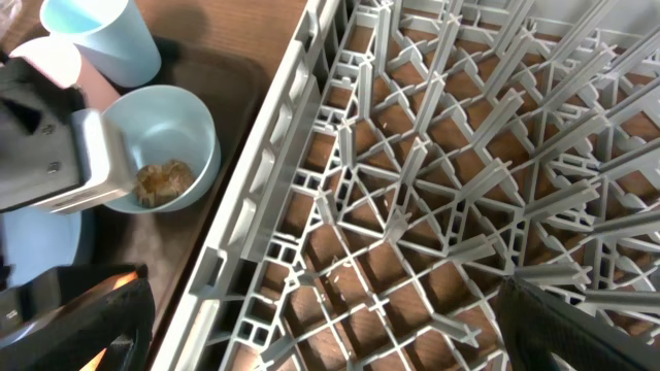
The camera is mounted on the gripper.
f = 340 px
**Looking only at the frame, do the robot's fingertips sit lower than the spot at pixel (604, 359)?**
no

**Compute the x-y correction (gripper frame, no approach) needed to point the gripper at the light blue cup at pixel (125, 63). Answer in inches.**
left 7.7in, up 1.7in

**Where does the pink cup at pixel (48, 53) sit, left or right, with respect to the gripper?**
left

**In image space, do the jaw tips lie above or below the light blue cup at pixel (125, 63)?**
below

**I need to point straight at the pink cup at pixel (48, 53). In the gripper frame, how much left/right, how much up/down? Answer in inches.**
left 9.3in, up 2.2in

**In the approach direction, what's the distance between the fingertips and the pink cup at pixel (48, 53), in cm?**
22.8cm

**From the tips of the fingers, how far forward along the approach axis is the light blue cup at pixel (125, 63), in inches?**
10.5in

